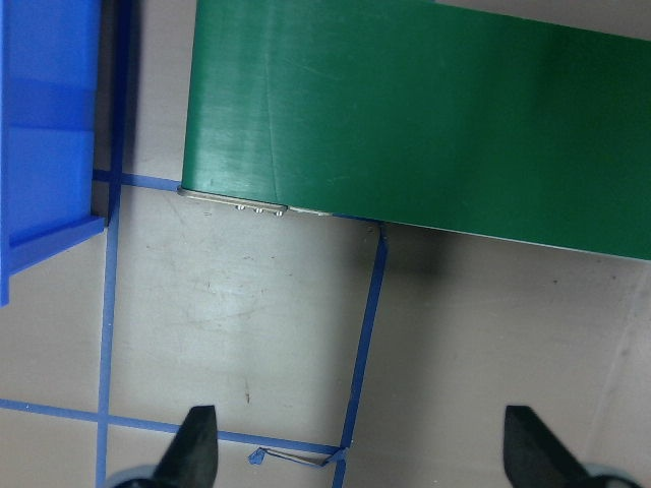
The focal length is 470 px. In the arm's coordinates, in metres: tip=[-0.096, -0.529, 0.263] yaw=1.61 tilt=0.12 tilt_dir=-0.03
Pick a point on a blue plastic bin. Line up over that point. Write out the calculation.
Blue plastic bin: pixel (51, 36)
Spot straight below the gripper: (344, 243)
Error right in the image ~ -0.196 m
Error up in the image ~ 0.162 m
Image right, in the arm's axes = (cos(yaw), sin(yaw)) = (cos(1.61), sin(1.61)) = (-0.039, 0.999)
Image up, in the arm's axes = (-sin(yaw), cos(yaw)) = (-0.999, -0.039)
Move = error right * image right + error up * image up = -0.196 * (-0.039, 0.999) + 0.162 * (-0.999, -0.039) = (-0.154, -0.202) m
Target = tip + move = (-0.096, -0.529) + (-0.154, -0.202) = (-0.250, -0.731) m
Distance to move = sqrt((-0.154)**2 + (-0.202)**2) = 0.254 m
Lined up already (within 0.02 m)? 0.254 >= 0.02, so no
